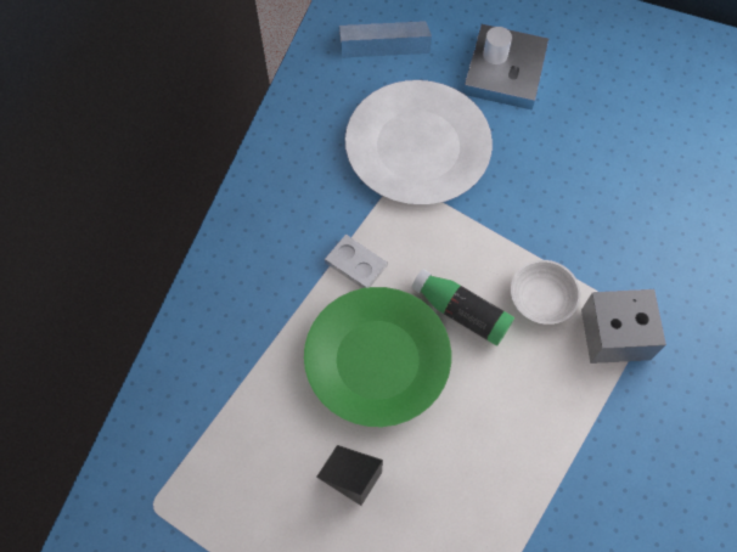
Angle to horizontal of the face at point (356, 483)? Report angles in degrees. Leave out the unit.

50

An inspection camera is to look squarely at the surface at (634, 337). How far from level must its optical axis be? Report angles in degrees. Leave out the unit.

90

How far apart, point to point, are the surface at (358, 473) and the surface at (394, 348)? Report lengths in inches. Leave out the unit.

7

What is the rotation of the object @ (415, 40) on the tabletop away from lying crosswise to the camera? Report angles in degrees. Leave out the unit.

4

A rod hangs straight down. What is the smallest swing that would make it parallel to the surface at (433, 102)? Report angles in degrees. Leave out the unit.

72

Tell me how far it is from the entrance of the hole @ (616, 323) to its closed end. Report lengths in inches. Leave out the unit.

1

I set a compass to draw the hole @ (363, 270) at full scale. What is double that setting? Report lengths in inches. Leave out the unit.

1

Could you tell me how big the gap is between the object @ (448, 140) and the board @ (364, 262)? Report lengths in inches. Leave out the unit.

3

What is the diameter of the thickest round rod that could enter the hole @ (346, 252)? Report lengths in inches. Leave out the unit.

1

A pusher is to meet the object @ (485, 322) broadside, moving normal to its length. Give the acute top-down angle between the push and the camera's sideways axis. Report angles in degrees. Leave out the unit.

57

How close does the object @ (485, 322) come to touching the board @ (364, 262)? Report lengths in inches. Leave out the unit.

2

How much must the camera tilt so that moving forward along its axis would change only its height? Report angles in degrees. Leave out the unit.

24

